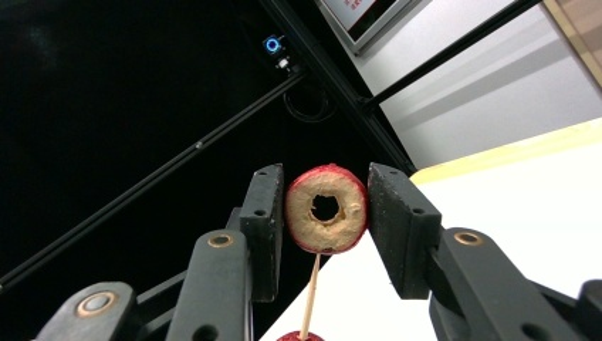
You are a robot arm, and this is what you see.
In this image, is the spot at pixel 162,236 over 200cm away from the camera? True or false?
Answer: False.
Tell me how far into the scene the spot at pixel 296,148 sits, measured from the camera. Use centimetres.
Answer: 135.8
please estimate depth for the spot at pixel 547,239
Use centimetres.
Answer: 25.9
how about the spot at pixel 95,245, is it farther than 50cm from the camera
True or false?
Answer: True.
